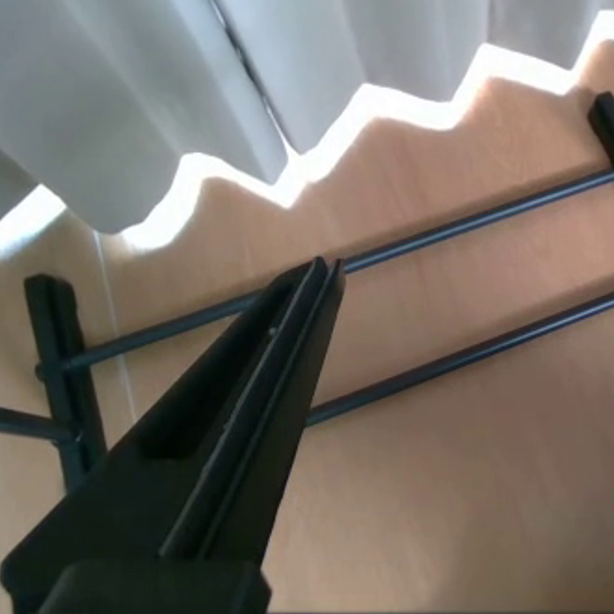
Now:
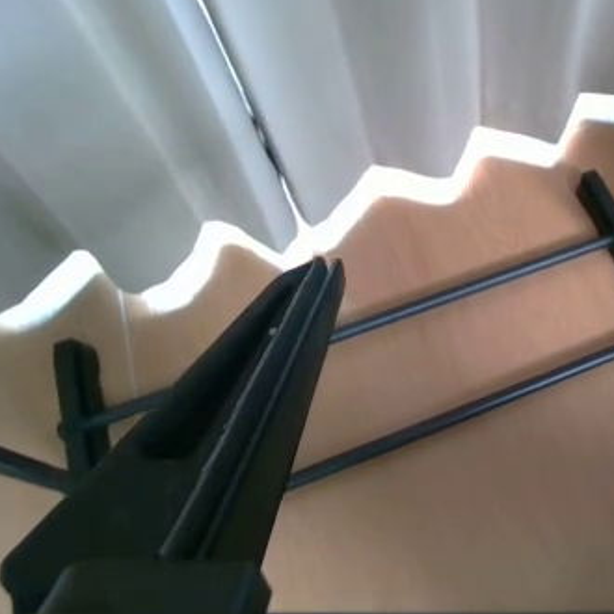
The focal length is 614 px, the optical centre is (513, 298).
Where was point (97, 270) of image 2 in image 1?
[65, 208]
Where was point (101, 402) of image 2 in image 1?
[80, 342]
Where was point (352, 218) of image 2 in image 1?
[344, 143]
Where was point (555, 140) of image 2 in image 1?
[570, 65]
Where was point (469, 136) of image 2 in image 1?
[474, 55]
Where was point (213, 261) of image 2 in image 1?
[194, 196]
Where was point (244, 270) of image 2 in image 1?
[230, 204]
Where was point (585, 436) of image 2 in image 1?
[591, 384]
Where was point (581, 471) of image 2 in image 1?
[586, 421]
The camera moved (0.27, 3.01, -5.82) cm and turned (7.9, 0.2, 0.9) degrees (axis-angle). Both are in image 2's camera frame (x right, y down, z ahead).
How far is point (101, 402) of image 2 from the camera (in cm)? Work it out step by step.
Same point in image 1: (80, 342)
Lens distortion: small
With the camera's turn undone = (80, 342) rotated by (-7.9, -0.2, -0.9) degrees = (69, 436)
Disparity in y = 436 − 402 = 34 px
Pixels from centre = 436 − 298 = 138 px
Depth = (focal length × move down − pixels from centre × move ahead) / disparity = (614 × 3.01 − 138 × (-5.82)) / 34 = (1848.14 − (-803.16)) / 34 = 2651.3 / 34 = 78.0 cm
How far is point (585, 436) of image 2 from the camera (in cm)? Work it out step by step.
Same point in image 1: (591, 384)
Lens distortion: small
With the camera's turn undone = (591, 384) rotated by (-7.9, -0.2, -0.9) degrees = (593, 471)
Disparity in y = 471 − 436 = 35 px
Pixels from centre = 471 − 298 = 173 px
Depth = (focal length × move down − pixels from centre × move ahead) / disparity = (614 × 3.01 − 173 × (-5.82)) / 35 = (1848.14 − (-1006.86)) / 35 = 2855 / 35 = 81.6 cm
